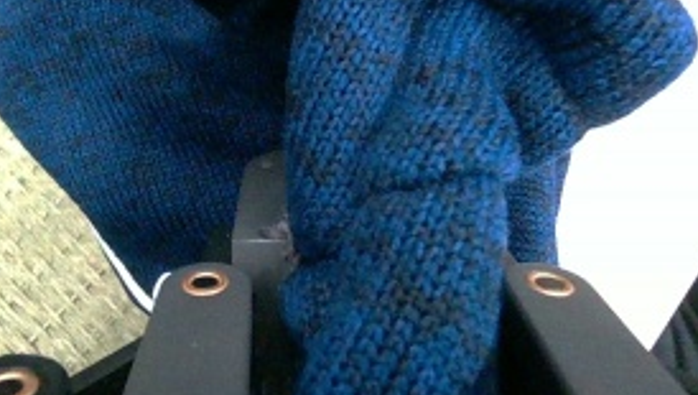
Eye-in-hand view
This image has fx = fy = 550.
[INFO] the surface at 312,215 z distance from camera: 78mm
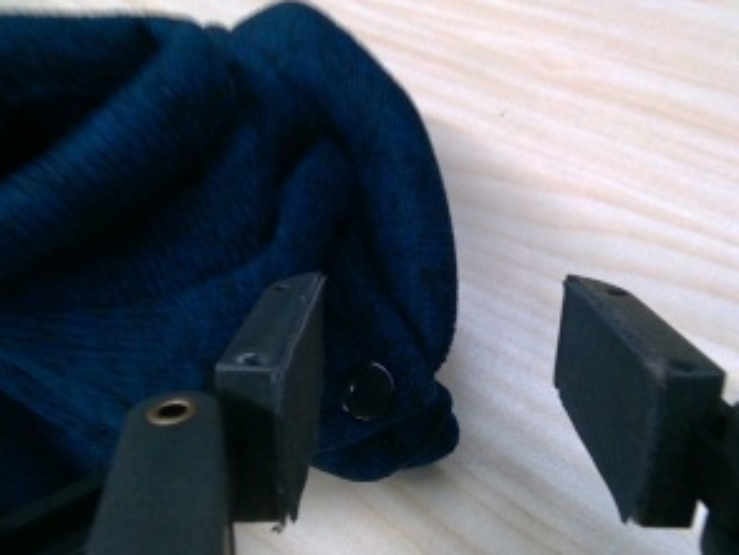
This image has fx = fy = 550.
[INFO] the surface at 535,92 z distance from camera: 211mm
